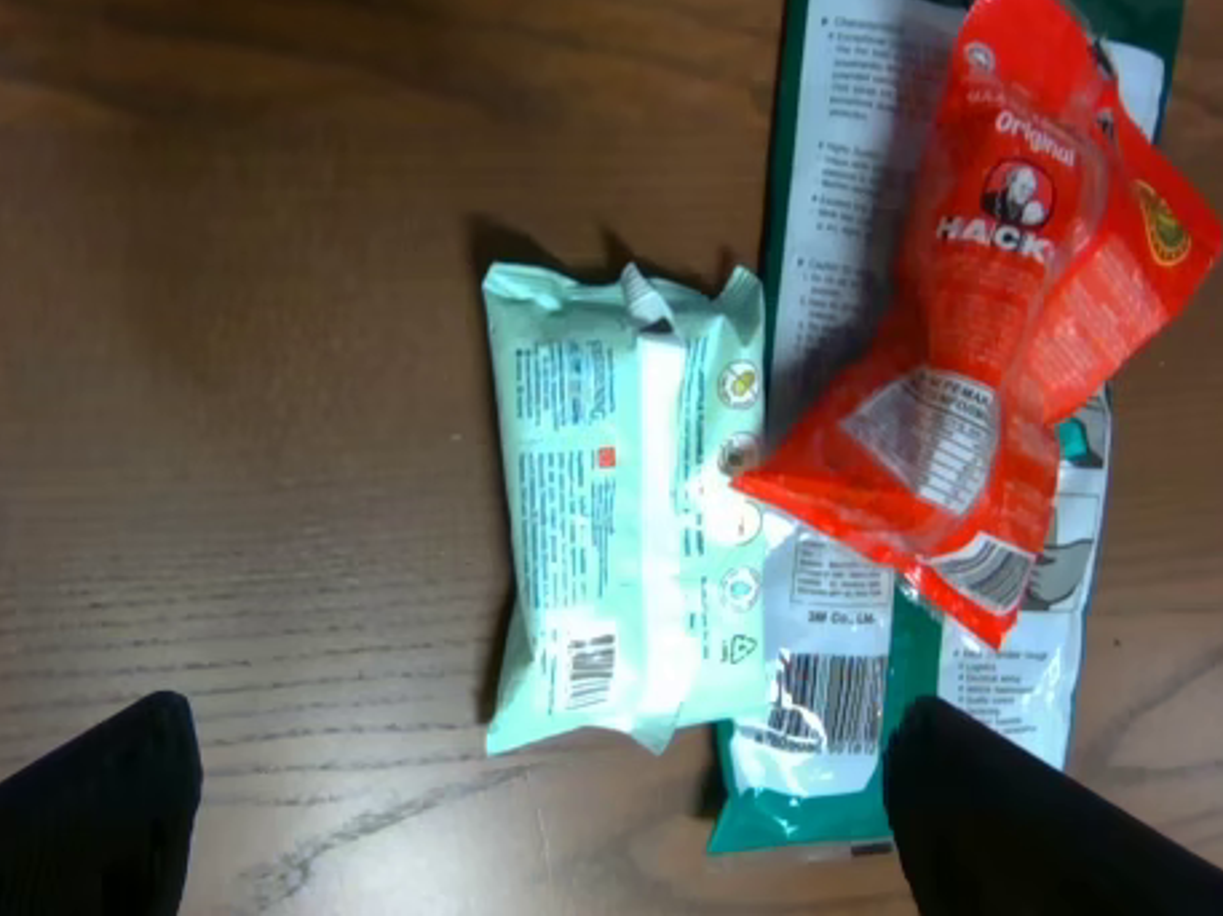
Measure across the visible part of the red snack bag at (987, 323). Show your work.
Actual size ~ 14.6 cm
Endpoints: (861, 550), (1117, 92)
Size in the image = sqrt((1117 - 861)**2 + (550 - 92)**2) = 525 px
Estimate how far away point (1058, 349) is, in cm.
23.1
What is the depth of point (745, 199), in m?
0.26
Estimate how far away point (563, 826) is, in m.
0.26
